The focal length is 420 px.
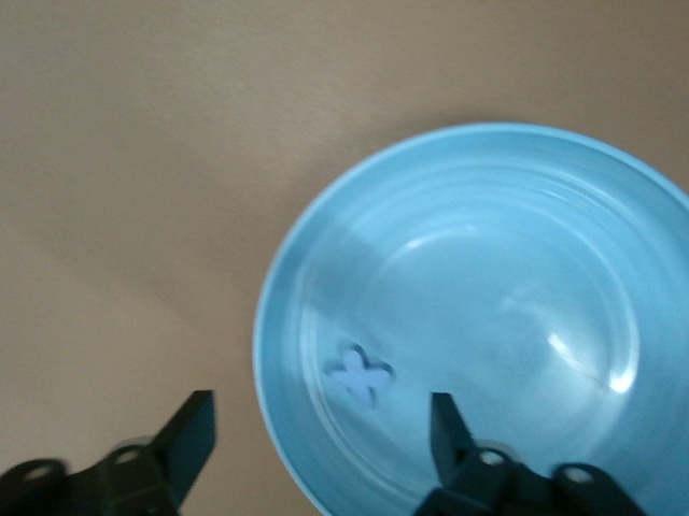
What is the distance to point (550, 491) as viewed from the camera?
0.331 ft

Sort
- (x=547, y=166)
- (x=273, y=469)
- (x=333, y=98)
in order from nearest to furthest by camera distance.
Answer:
(x=547, y=166) < (x=333, y=98) < (x=273, y=469)

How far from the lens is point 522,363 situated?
0.629 ft

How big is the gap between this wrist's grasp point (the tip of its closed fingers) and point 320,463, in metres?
0.05

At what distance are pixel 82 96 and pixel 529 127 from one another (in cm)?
21.8

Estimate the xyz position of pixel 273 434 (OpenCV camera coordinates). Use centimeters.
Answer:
(-3.3, 7.6, 18.4)

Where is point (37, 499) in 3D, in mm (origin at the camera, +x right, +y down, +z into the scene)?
(-69, 53, 92)

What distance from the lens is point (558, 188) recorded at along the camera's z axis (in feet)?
0.57

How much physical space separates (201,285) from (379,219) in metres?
0.10

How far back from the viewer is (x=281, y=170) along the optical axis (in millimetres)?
204

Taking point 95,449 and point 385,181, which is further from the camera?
point 95,449

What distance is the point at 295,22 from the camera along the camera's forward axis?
0.20 m

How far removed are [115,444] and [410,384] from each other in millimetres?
172

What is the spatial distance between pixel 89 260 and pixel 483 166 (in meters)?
0.21

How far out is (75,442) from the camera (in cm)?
23.9

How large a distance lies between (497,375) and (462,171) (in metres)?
0.10

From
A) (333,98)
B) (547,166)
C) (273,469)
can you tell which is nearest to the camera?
(547,166)

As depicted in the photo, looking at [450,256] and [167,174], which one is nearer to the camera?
[450,256]

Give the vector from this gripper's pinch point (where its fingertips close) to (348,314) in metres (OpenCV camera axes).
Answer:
(0.010, -0.037, 0.035)

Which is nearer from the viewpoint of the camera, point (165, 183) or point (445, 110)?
point (445, 110)

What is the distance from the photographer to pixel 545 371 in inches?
7.50

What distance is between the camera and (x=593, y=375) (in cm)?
18.8

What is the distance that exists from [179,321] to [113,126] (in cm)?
10.7

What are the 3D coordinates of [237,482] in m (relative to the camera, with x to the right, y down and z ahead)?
(-0.060, 0.120, 0.226)

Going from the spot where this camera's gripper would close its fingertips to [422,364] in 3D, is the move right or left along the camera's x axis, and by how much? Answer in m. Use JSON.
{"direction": "right", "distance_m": 0.046}

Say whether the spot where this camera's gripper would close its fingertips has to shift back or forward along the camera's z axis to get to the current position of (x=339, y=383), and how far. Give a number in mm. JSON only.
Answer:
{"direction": "forward", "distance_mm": 38}

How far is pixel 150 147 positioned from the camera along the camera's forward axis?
0.697 feet
